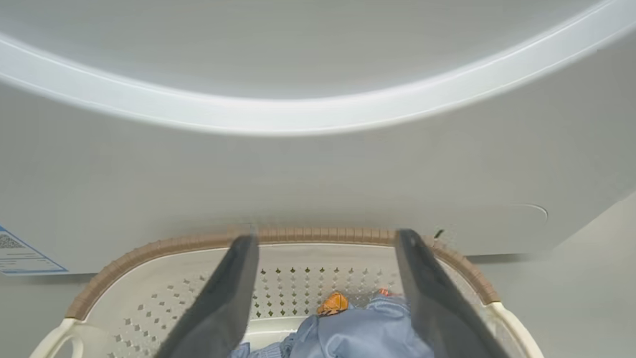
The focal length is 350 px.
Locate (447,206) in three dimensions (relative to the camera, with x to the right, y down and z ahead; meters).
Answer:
(0.104, 0.023, 0.283)

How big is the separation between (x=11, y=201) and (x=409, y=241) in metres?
0.28

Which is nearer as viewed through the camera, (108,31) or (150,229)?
(108,31)

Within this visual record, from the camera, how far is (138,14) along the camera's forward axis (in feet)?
0.55

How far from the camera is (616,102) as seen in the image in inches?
8.02

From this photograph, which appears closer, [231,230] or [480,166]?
[480,166]

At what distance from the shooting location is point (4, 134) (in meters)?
0.19

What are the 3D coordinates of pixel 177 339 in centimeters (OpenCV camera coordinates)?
(-3.0, 3.4, 7.2)

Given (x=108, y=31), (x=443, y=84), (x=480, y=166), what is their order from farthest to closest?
(x=480, y=166) > (x=443, y=84) > (x=108, y=31)

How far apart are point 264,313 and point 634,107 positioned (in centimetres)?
31.7

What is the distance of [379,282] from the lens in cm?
30.1

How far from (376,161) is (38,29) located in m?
0.19

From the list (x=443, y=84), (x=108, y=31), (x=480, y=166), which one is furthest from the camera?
(x=480, y=166)

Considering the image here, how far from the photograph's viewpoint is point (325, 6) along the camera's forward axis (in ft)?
0.56

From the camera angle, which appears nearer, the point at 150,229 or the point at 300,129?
the point at 300,129

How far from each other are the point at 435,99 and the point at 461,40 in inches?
1.27

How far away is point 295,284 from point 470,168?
0.17m

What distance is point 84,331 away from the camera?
0.718 feet

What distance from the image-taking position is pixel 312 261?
0.28 meters

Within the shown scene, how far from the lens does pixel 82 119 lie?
189 millimetres

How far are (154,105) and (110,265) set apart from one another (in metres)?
0.12

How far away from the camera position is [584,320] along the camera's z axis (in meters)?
0.37

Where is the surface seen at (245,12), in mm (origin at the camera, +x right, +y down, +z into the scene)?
(-34, -78, 171)
